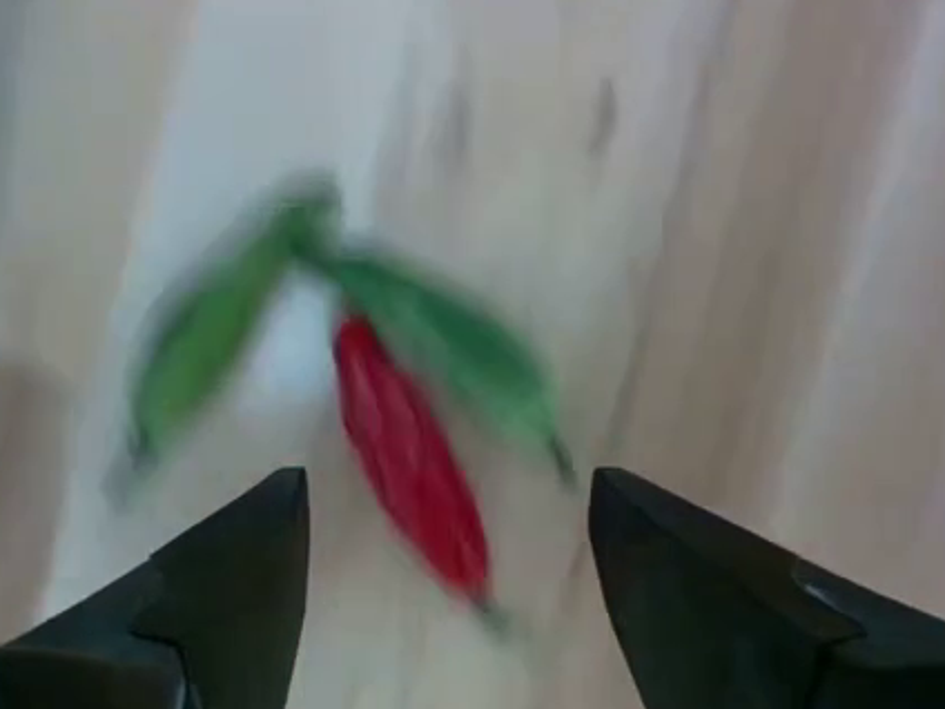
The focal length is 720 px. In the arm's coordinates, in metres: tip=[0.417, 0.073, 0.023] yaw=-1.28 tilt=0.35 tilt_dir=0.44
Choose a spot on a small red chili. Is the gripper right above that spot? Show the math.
Small red chili: pixel (411, 455)
Going straight down, the gripper lands at: (447, 490)
Offset right in the image ≈ -0.007 m
Offset up in the image ≈ 0.006 m
Image right, in the arm's axes = (cos(yaw), sin(yaw)) = (cos(-1.28), sin(-1.28)) = (0.287, -0.958)
Image up, in the arm's axes = (-sin(yaw), cos(yaw)) = (0.958, 0.287)
Move = offset right * image right + offset up * image up = -0.007 * (0.287, -0.958) + 0.006 * (0.958, 0.287) = (0.004, 0.008) m
Goal = tip + move = (0.417, 0.073) + (0.004, 0.008) = (0.421, 0.081) m
Length of the move = sqrt(0.004^2 + 0.008^2) = 0.009 m
Lined up (within 0.02 m)? 0.009 < 0.02, so yes
